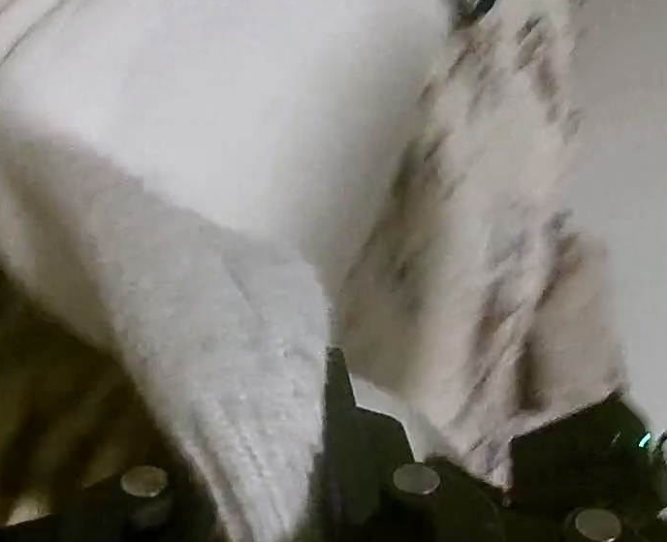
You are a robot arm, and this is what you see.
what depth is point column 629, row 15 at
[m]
Roughly 1.297 m from the viewpoint.
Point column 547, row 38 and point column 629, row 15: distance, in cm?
That's roughly 66.5 cm.
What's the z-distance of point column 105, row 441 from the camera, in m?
Estimated at 0.223 m.
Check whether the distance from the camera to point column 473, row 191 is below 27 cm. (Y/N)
N
